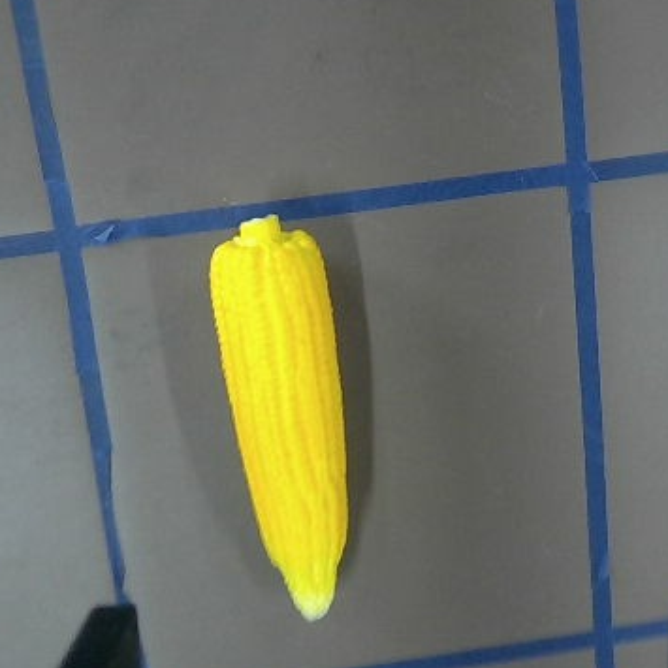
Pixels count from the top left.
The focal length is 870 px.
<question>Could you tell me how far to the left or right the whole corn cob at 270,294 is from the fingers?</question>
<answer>Left: 4.1cm</answer>
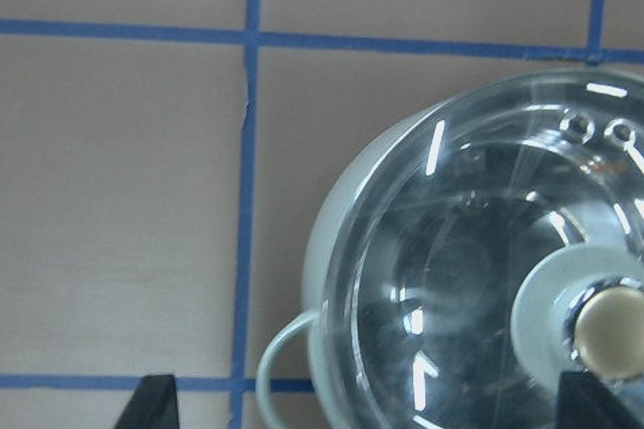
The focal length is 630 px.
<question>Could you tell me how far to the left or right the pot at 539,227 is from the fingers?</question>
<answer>Right: 12.3cm</answer>
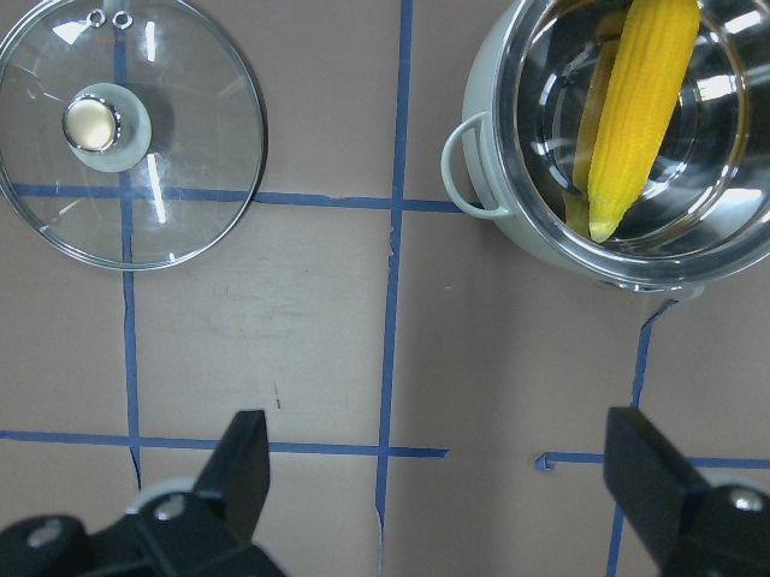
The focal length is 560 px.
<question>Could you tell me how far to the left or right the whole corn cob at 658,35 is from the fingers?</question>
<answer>Right: 16.6cm</answer>
